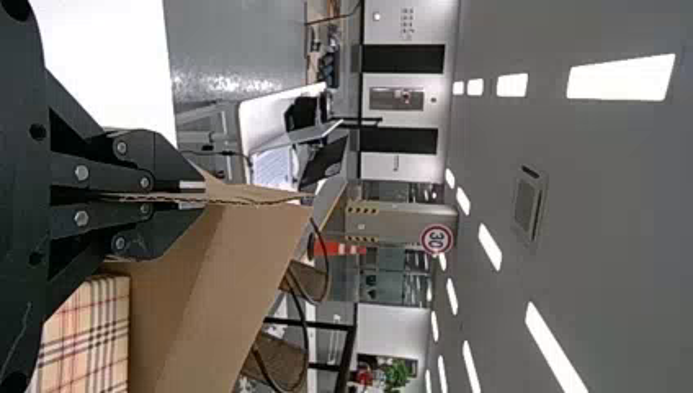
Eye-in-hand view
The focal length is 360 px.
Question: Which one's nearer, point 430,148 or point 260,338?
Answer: Point 260,338

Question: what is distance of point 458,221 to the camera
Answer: 7.81 m

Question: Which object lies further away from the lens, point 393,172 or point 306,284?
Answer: Point 393,172

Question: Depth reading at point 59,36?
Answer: 0.36 m

